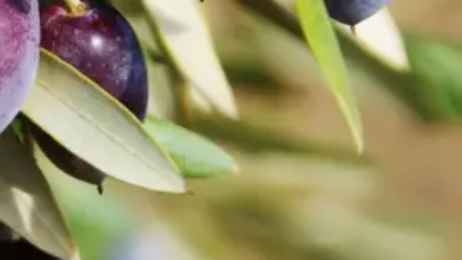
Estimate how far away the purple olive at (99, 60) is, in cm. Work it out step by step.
Endpoints: (98, 0), (87, 182)
Actual size ≈ 2.2 cm
Size in the image = √((98 − 87)² + (182 − 0)²) = 182 px
Focal length ≈ 3440 px
Depth = focal length × actual size ÷ size in the image = 3440 × 2.2 ÷ 182 = 41.6 cm
